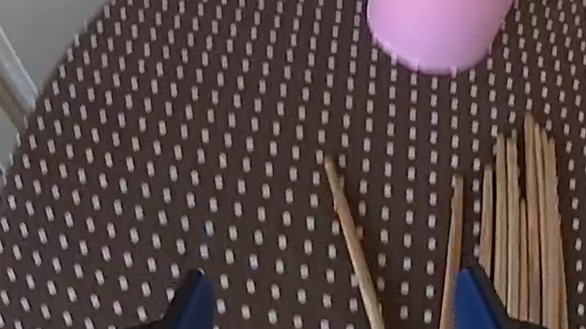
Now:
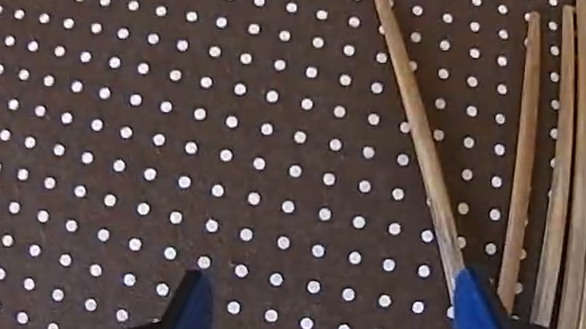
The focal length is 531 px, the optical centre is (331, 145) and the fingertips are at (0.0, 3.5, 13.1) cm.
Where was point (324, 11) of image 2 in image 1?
[291, 194]
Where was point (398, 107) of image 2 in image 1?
[348, 264]
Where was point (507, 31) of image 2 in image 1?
[436, 196]
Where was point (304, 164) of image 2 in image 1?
[279, 311]
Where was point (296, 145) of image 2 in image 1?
[272, 297]
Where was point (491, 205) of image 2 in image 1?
out of view
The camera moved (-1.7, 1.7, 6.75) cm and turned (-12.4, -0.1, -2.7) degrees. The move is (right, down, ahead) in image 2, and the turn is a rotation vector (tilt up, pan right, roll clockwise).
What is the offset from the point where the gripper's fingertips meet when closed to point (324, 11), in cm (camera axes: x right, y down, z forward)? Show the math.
Match in image 1: (291, 194)
Lens distortion: small
With the camera's turn undone = (291, 194) rotated by (12.4, 0.1, 2.7) degrees = (292, 77)
Parallax in y = 77 - 11 = 66 px
Pixels from centre = 77 - 145 = -68 px
Depth = (focal length * move down - pixels from centre * move ahead) / parallax = (531 * 1.7 - (-68) * 6.75) / 66 = (902.7 - (-459)) / 66 = 1361.7 / 66 = 20.6 cm
Right of the camera = (x - centre x) * depth / focal length = (324 - 331) * 20.6 / 531 = -0.3 cm
Down from the camera = (y - centre y) * depth / focal length = (11 - 145) * 20.6 / 531 = -5.2 cm
From the fingertips = (right, down, depth) - fingertips = (-0.3, -5.2, 20.6) - (0.0, 3.5, 13.1) = (-0.3, -8.7, 7.5) cm
Between the fingers? no
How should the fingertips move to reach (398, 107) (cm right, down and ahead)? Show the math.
Match in image 1: (348, 264)
Lens distortion: small
With the camera's turn undone = (348, 264) rotated by (12.4, 0.1, 2.7) degrees = (346, 148)
Parallax in x = 346 - 398 = -52 px
Pixels from centre = 346 - 331 = 15 px
Depth = (focal length * move right - pixels from centre * move ahead) / parallax = (531 * (-1.7) - 15 * 6.75) / (-52) = (-902.7 - 101.25) / (-52) = -1003.95 / (-52) = 19.3 cm
Right of the camera = (x - centre x) * depth / focal length = (398 - 331) * 19.3 / 531 = 2.4 cm
Down from the camera = (y - centre y) * depth / focal length = (107 - 145) * 19.3 / 531 = -1.4 cm
From the fingertips = (right, down, depth) - fingertips = (2.4, -1.4, 19.3) - (0.0, 3.5, 13.1) = (2.4, -4.9, 6.2) cm
Between the fingers? no
